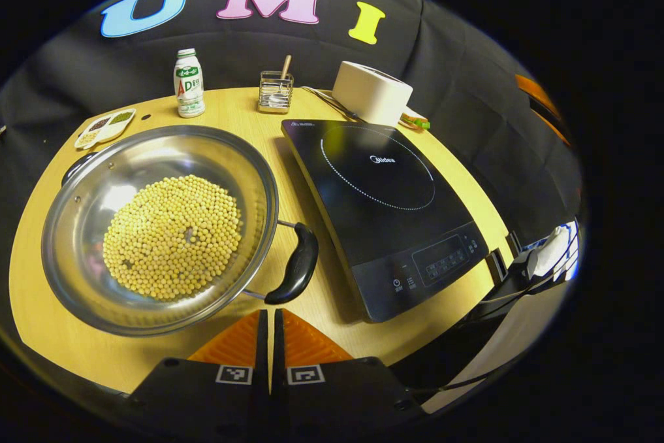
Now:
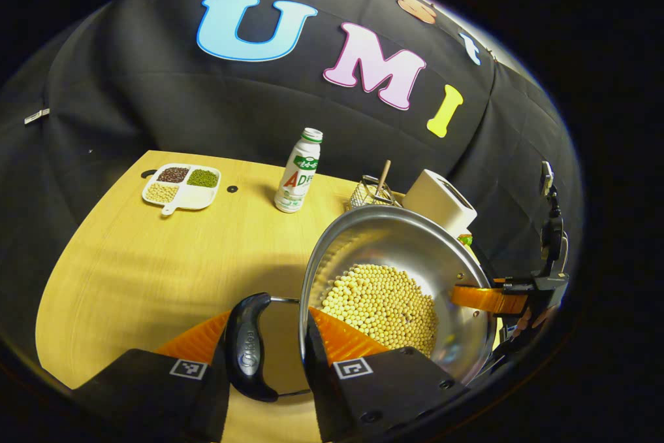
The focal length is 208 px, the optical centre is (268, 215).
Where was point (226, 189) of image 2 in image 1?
[141, 118]
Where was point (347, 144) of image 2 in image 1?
[261, 60]
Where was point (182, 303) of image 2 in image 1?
hidden
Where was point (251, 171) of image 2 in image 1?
[167, 101]
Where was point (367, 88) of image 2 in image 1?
[265, 14]
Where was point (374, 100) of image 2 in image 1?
[277, 22]
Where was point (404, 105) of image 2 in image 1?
[312, 20]
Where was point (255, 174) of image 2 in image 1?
[170, 102]
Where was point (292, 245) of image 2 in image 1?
hidden
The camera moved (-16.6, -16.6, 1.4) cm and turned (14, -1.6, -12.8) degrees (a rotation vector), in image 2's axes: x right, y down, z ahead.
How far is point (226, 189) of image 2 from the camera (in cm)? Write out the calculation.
In image 1: (141, 118)
Lens distortion: too large to triangulate
Estimated depth ≈ 47.9 cm
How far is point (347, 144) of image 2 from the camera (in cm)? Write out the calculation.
In image 1: (261, 60)
Lens distortion: too large to triangulate
Estimated depth ≈ 65.6 cm
